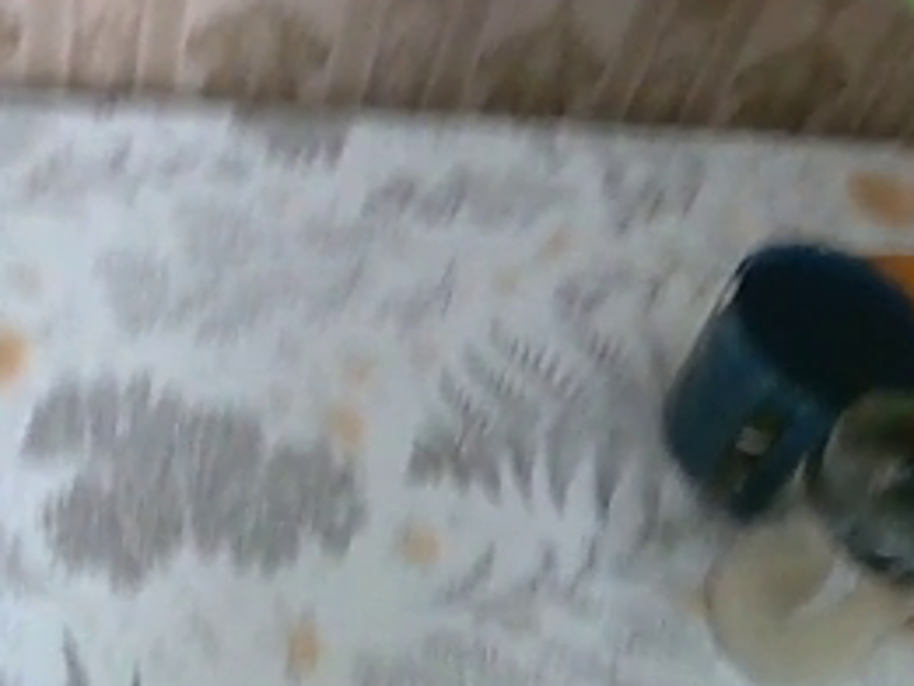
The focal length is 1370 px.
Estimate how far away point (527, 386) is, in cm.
58.0
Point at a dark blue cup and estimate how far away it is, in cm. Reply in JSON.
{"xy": [814, 327], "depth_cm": 55.5}
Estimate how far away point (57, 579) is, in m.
0.475
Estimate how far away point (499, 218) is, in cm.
64.1
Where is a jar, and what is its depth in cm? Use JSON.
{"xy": [894, 509], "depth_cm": 43.9}
